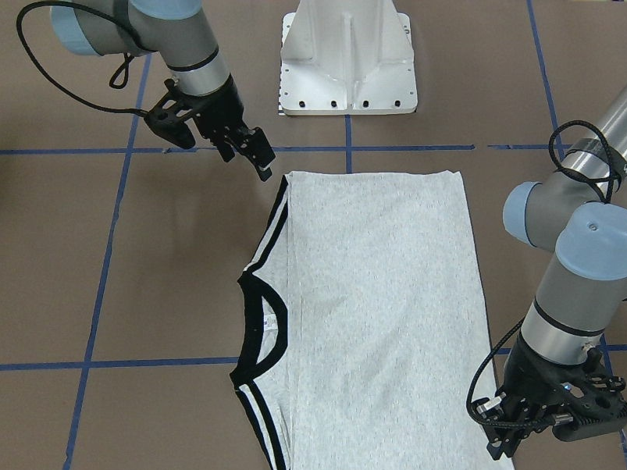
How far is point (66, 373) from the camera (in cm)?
80.7
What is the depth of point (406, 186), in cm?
94.4
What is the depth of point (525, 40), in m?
1.133
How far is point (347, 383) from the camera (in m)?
0.807
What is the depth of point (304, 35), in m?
1.009
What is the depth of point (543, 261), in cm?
91.9
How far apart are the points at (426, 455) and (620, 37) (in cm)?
96.6
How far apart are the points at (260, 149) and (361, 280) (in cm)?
25.6
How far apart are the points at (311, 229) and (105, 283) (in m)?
0.340
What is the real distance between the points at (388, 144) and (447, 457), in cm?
57.2
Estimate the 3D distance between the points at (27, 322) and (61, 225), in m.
0.179
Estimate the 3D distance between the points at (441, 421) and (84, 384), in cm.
53.1
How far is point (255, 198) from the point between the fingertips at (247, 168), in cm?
5.9
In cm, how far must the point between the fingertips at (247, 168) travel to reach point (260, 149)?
10.4
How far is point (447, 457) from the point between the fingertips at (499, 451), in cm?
10.7
